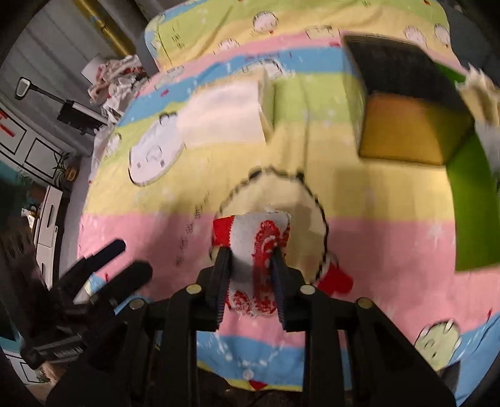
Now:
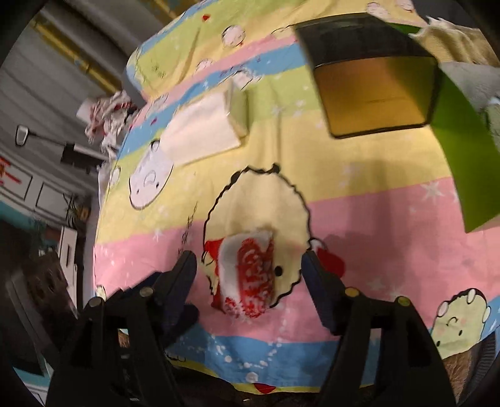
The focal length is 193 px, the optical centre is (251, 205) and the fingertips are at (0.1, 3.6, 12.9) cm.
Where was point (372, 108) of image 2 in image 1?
[403, 141]
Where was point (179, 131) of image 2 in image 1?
[199, 112]
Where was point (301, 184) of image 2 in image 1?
[322, 198]
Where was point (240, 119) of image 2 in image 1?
[268, 114]
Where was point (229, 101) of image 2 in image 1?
[261, 93]
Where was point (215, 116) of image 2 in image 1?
[244, 105]
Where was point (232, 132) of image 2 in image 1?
[259, 127]
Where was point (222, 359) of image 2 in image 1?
[222, 356]
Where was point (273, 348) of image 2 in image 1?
[275, 350]
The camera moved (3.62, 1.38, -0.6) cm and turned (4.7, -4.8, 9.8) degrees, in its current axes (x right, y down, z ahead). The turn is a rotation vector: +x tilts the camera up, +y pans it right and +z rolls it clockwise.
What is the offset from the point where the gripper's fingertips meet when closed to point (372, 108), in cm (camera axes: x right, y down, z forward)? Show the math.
In image 1: (403, 141)
Lens distortion: too large to triangulate
Estimated depth ≈ 13.5 cm
Right of the camera ≈ 11.2 cm
Down from the camera ≈ -8.9 cm
From the fingertips = (right, down, depth) − fingertips = (11.2, -8.9, 13.5) − (0.1, 3.6, 12.9) = (11.1, -12.5, 0.6) cm
If I closed now, would that point be between the fingertips? no
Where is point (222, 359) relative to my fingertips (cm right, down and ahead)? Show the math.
In image 1: (222, 356)
Lens distortion: too large to triangulate
Estimated depth ≈ 13.5 cm
Right of the camera ≈ -2.7 cm
Down from the camera ≈ 14.3 cm
From the fingertips = (right, down, depth) − fingertips = (-2.7, 14.3, 13.5) − (0.1, 3.6, 12.9) = (-2.8, 10.7, 0.6) cm
If I closed now, would that point be between the fingertips? no
